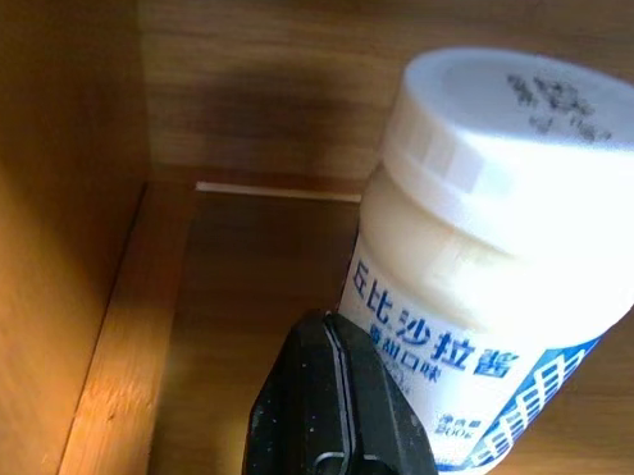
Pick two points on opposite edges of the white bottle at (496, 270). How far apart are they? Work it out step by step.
True size ≈ 5.0 cm
Opposite edges: (360, 225), (624, 313)
Size in the image = √((624 − 360)² + (313 − 225)²) = 278 px
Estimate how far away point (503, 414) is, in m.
0.109
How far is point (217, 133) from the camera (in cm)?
23.1
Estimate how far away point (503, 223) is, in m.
0.074
